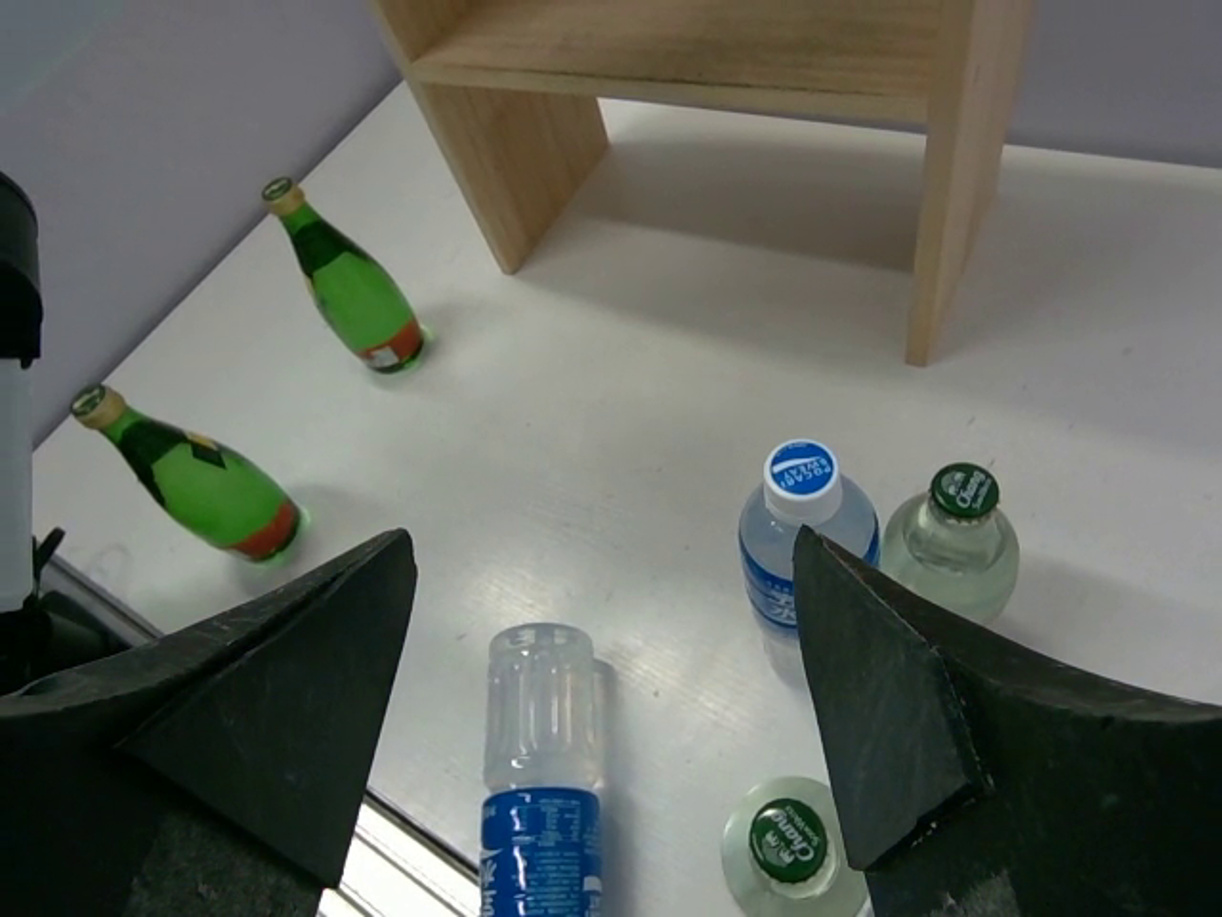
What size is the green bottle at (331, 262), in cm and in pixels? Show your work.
Physical size ≈ 18.4 cm
Edge pixels: (273, 182), (406, 366)
Size in pixels = √((406 − 273)² + (366 − 182)²) = 227 px
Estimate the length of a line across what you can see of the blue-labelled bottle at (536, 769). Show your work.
Physical size ≈ 6.5 cm
Edge pixels: (485, 769), (600, 769)
Size in pixels = 600 − 485 = 115 px
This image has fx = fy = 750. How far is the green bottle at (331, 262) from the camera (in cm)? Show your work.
Distance from the camera = focal length × physical size / size in pixels = 750 × 18.4 / 227 = 60.8 cm
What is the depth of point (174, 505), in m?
0.528
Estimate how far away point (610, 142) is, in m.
0.796
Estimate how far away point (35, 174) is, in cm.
69.7
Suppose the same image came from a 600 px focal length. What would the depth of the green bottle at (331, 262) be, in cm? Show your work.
Distance from the camera = focal length × physical size / size in pixels = 600 × 18.4 / 227 = 48.6 cm
